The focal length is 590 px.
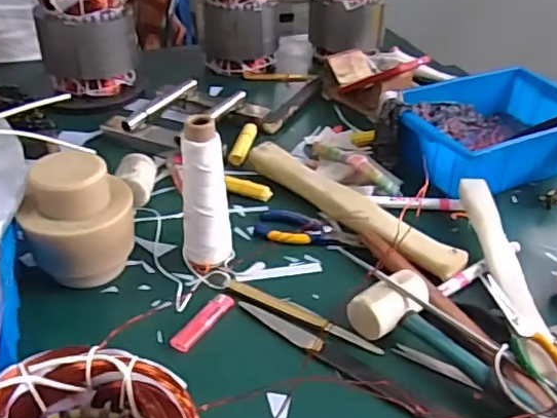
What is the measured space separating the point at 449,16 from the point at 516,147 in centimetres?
140.2

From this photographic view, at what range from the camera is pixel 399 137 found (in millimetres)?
859

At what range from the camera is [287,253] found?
69.1 centimetres

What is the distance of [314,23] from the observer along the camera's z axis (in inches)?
47.13

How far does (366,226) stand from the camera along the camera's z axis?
0.71m

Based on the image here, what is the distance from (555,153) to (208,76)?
667 mm

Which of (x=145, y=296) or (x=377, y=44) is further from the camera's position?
(x=377, y=44)

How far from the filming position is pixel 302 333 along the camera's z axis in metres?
0.58

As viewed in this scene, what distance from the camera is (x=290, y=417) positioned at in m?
0.51

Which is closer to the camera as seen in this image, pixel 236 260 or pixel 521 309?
pixel 521 309

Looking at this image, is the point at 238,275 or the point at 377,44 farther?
the point at 377,44

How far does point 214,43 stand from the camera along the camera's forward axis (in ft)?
3.69

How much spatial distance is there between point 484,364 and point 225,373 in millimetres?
239

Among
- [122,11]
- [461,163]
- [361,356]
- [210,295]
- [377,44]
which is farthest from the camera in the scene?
[377,44]

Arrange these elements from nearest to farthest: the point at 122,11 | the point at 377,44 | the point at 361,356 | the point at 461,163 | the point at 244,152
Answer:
the point at 361,356 → the point at 461,163 → the point at 244,152 → the point at 122,11 → the point at 377,44

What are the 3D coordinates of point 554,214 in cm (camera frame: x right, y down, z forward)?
(38.8, 0.7, 80.1)

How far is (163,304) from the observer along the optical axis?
2.017 feet

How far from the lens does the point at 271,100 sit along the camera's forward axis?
3.846ft

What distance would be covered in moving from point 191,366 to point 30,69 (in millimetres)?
913

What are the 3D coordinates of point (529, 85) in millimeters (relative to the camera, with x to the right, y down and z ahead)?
(419, -206, 966)

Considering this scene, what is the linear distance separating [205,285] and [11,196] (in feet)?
0.68

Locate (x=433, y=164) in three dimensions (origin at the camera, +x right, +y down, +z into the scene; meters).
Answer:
(0.216, -0.062, 0.810)

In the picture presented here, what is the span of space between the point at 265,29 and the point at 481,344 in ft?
2.54
